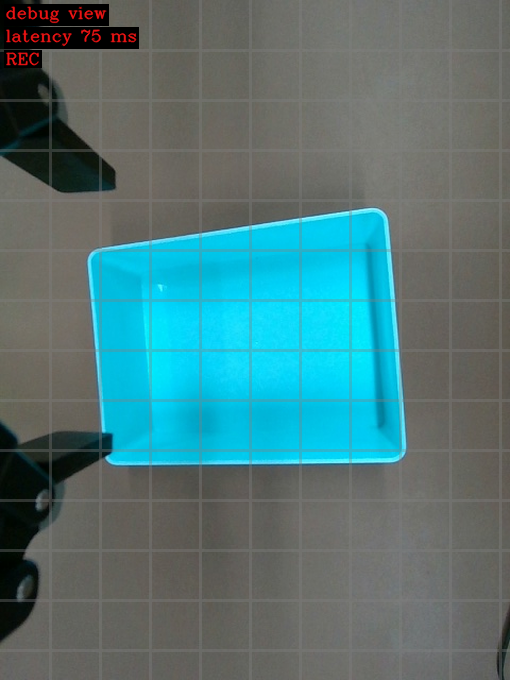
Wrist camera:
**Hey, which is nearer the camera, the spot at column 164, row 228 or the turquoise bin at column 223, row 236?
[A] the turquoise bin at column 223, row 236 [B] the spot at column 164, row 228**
A

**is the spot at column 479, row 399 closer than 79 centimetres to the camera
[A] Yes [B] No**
A

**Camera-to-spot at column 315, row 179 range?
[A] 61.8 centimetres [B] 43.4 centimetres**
B

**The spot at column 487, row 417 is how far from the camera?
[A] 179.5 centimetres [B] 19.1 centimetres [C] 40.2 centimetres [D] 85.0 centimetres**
C

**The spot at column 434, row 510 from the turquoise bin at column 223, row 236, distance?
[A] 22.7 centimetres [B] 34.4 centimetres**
B

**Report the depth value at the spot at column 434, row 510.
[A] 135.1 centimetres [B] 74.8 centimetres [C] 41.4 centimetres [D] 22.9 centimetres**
C

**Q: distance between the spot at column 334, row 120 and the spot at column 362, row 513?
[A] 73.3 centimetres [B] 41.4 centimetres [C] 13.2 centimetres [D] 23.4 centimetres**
B

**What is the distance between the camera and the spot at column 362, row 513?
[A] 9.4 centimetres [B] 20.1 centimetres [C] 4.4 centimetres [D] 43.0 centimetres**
D

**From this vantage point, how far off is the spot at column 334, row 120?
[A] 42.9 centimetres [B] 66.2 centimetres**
A

